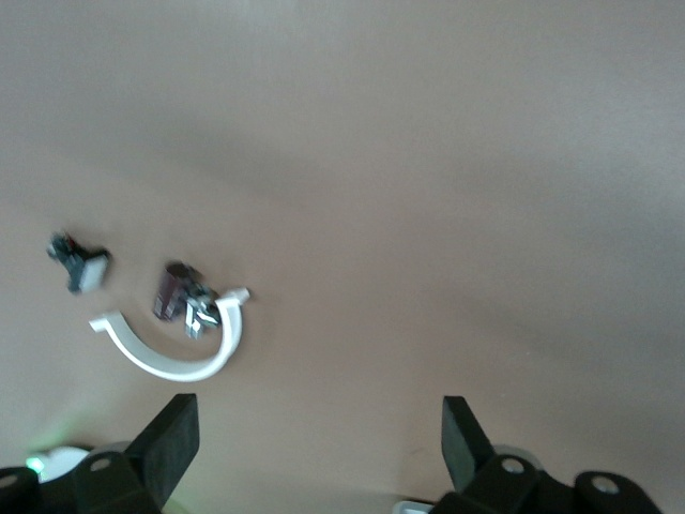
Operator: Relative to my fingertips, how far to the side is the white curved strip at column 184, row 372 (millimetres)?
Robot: 179 millimetres left
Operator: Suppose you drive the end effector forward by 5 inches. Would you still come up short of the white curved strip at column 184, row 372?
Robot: yes
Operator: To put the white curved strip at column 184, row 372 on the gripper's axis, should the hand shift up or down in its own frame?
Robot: down
